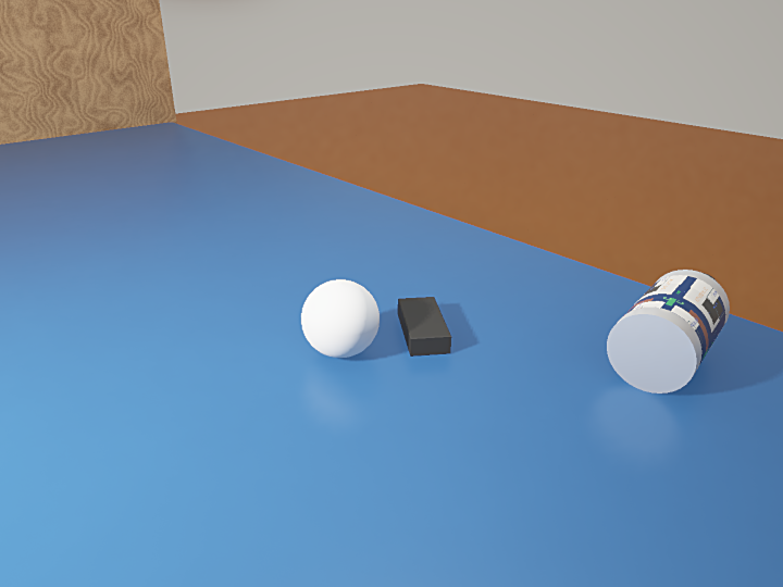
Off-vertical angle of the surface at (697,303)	61 deg
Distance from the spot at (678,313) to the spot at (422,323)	208 mm
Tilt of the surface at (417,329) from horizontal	0 deg
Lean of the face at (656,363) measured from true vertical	0 deg
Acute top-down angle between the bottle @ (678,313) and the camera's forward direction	38 deg
